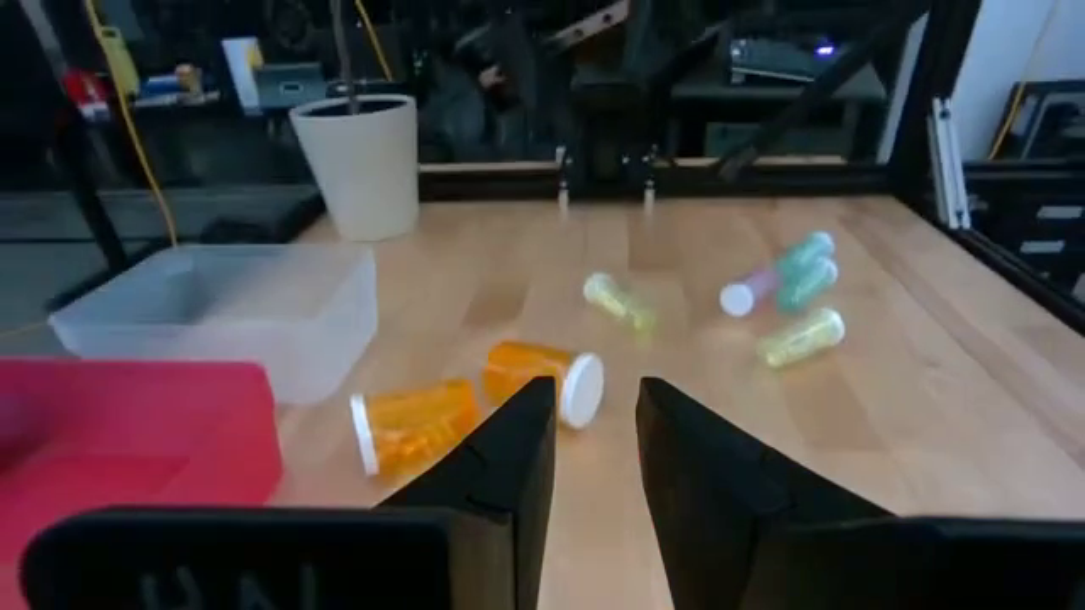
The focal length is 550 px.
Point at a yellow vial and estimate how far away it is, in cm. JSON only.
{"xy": [811, 336], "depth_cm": 36.6}
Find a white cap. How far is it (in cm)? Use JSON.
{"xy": [582, 387], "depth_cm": 30.7}
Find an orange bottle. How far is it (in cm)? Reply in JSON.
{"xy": [517, 361], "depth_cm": 32.8}
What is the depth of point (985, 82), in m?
2.569
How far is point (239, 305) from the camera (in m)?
0.454
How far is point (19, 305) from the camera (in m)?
2.290
